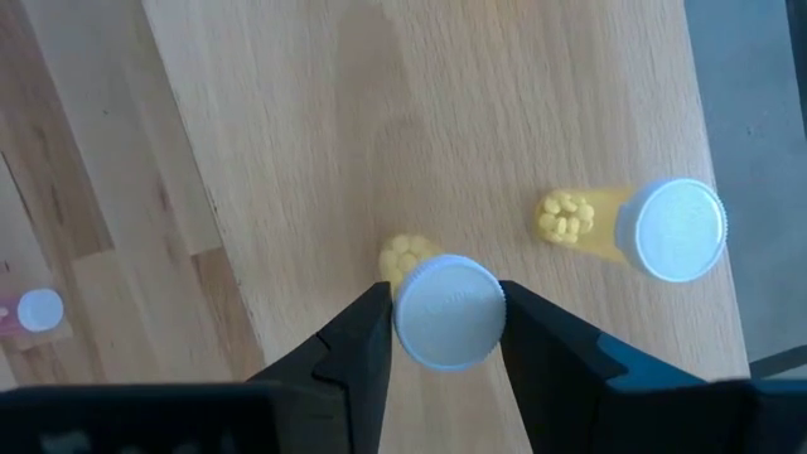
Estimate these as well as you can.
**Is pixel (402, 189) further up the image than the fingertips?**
yes

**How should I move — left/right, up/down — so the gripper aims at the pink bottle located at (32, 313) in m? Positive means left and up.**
[+0.262, -0.091]

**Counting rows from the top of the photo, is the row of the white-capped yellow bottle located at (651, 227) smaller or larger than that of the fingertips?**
smaller

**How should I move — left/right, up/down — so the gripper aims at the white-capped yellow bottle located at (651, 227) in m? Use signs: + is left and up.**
[-0.049, +0.021]

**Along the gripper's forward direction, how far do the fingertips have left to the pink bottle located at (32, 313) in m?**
0.133

